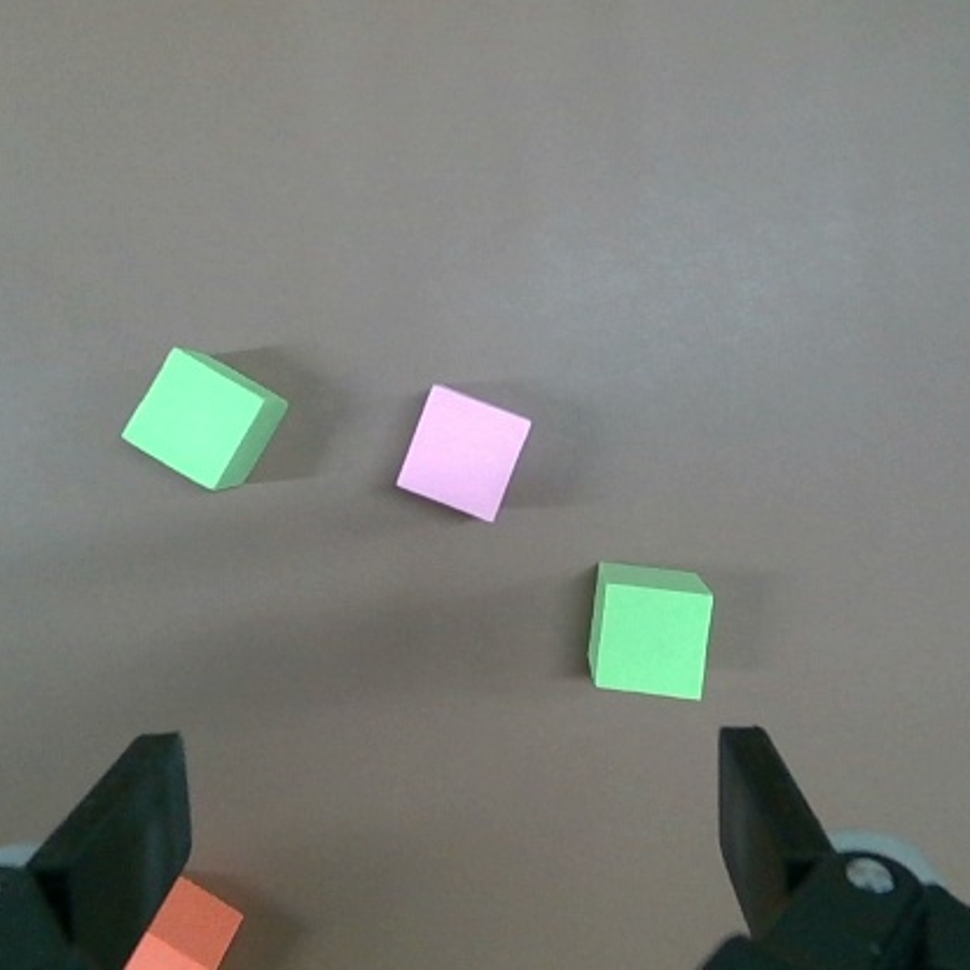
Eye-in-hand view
> What is the distance between the camera and the green block near <206, 419>?
50.3 centimeters
> In the robot's wrist image, does the tool tip move up or down to aim at the green block near <206, 419>?
Up
> need to line the fingers up with the green block near <206, 419>, which way, left or right?
Left
> In gripper-forward terms, how far away is the pink block near <466, 445> from the tips?
34.0 centimeters
